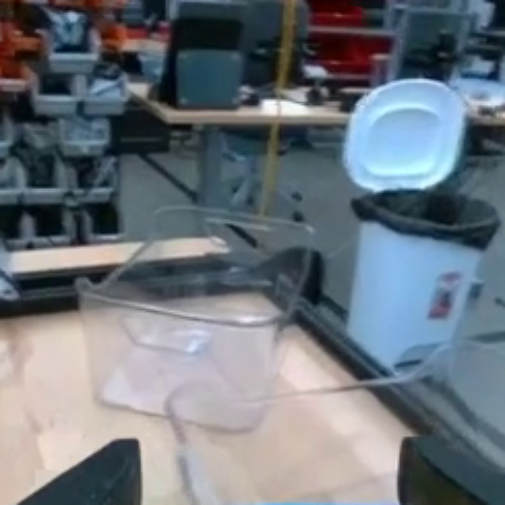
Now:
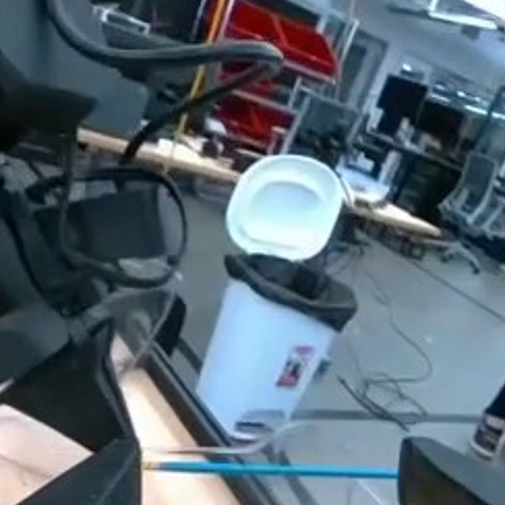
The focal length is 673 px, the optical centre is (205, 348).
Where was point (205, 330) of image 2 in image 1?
[346, 277]
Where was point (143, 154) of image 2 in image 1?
[250, 119]
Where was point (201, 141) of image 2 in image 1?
[304, 91]
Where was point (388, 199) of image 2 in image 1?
out of view
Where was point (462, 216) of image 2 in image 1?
out of view
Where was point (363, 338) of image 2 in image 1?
out of view
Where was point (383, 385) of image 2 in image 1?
out of view
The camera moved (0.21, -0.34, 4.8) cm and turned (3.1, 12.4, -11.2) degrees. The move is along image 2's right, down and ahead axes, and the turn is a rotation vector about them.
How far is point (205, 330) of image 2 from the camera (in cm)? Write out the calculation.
Match in image 1: (346, 277)
Lens distortion: small
With the camera's turn undone = (346, 277) rotated by (-3.1, -12.4, 11.2) degrees = (206, 329)
Shift in x = 206 - 205 = 1 px, too small to triangulate
Estimated depth ~ 298.2 cm
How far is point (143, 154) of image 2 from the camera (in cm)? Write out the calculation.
Match in image 1: (250, 119)
Lens distortion: small
With the camera's turn undone = (250, 119) rotated by (-3.1, -12.4, 11.2) degrees = (145, 157)
Shift in y = 157 - 154 = 3 px, too small to triangulate
Estimated depth ~ 230.3 cm
